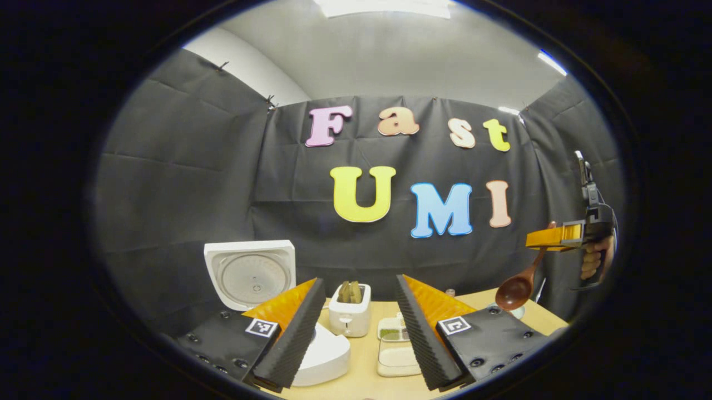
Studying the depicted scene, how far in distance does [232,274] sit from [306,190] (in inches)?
28.81

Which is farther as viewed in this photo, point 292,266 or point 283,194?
point 283,194

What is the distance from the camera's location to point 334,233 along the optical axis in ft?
3.107

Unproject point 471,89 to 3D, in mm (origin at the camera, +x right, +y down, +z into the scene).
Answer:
(1638, -1827, 1615)

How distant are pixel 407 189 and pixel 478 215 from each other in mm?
463

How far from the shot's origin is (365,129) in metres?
1.024

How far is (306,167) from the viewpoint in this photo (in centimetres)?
102.4

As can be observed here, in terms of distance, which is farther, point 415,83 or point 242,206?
point 415,83

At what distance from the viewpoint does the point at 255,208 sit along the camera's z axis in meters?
1.014

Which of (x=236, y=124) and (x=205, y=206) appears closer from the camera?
(x=205, y=206)

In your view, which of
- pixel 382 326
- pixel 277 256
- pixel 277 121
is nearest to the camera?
pixel 277 256

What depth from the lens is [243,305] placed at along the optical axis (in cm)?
33.4

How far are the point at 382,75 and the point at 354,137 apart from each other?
171.7 centimetres

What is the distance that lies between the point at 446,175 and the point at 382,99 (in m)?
0.740

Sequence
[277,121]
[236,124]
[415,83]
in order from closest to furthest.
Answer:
[236,124]
[277,121]
[415,83]

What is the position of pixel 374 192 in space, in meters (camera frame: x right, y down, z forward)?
(0.099, -0.062, 0.960)

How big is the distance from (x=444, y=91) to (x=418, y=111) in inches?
64.81

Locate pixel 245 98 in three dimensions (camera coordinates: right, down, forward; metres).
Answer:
(-0.772, -0.823, 0.849)

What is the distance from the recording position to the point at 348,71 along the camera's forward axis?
1.750 meters

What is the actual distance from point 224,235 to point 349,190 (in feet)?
2.537

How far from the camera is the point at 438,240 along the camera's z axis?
0.869 meters

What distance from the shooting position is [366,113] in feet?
3.426

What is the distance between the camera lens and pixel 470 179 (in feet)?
2.892
